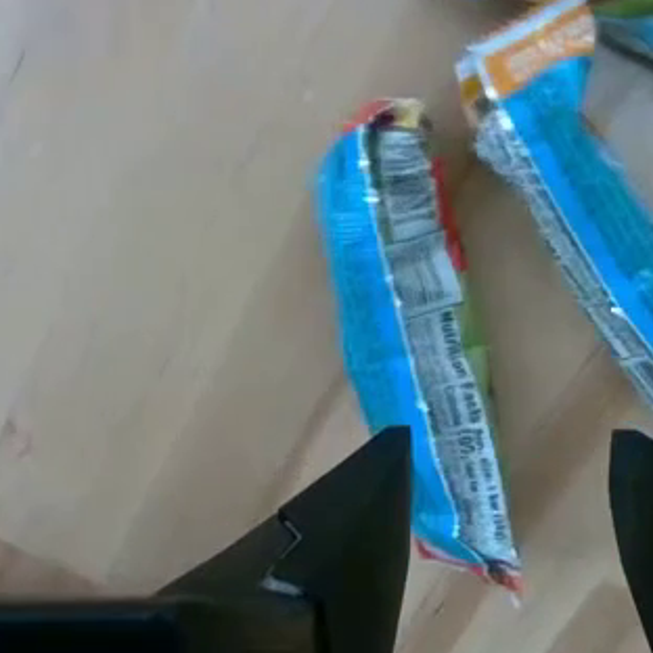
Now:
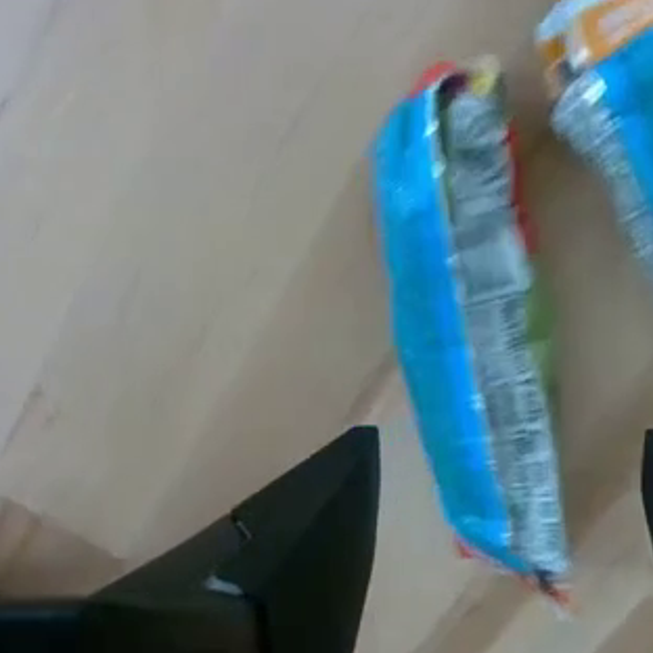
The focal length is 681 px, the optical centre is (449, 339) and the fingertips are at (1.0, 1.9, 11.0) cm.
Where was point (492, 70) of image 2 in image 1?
[416, 108]
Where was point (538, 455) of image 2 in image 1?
[483, 452]
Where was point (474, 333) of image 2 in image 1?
[414, 344]
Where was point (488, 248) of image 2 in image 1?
[423, 264]
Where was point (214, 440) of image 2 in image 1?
[183, 462]
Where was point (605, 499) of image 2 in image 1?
[551, 493]
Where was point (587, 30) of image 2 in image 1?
[495, 71]
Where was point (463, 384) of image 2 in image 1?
[408, 390]
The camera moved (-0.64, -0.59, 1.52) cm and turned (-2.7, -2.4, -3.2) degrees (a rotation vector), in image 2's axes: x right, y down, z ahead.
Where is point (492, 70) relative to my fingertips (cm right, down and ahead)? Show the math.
Match in image 1: (416, 108)
Lens distortion: small
With the camera's turn undone = (416, 108) rotated by (2.7, 2.4, 3.2) degrees = (458, 71)
Disparity in x = 458 - 492 = -34 px
Pixels from centre = 458 - 449 = 9 px
Depth = (focal length × move right - pixels from centre × move ahead) / disparity = (681 × (-0.64) - 9 × 1.52) / (-34) = (-435.84 - 13.68) / (-34) = -449.52 / (-34) = 13.2 cm
Right of the camera = (x - centre x) × depth / focal length = (492 - 449) × 13.2 / 681 = 0.8 cm
Down from the camera = (y - centre y) × depth / focal length = (70 - 339) × 13.2 / 681 = -5.2 cm
From the fingertips = (right, down, depth) - fingertips = (0.8, -5.2, 13.2) - (1.0, 1.9, 11.0) = (-0.2, -7.1, 2.2) cm
Between the fingers? no
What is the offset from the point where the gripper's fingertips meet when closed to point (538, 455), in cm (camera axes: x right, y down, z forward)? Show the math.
Match in image 1: (483, 452)
Lens distortion: small
With the camera's turn undone = (483, 452) rotated by (2.7, 2.4, 3.2) degrees = (506, 422)
Disparity in y = 422 - 455 = -33 px
Pixels from centre = 422 - 339 = 83 px
Depth = (focal length × move down - pixels from centre × move ahead) / disparity = (681 × (-0.59) - 83 × 1.52) / (-33) = (-401.79 - 126.16) / (-33) = -527.95 / (-33) = 16.0 cm
Right of the camera = (x - centre x) × depth / focal length = (538 - 449) × 16.0 / 681 = 2.1 cm
Down from the camera = (y - centre y) × depth / focal length = (455 - 339) × 16.0 / 681 = 2.7 cm
From the fingertips = (right, down, depth) - fingertips = (2.1, 2.7, 16.0) - (1.0, 1.9, 11.0) = (1.1, 0.8, 5.0) cm
Between the fingers? no
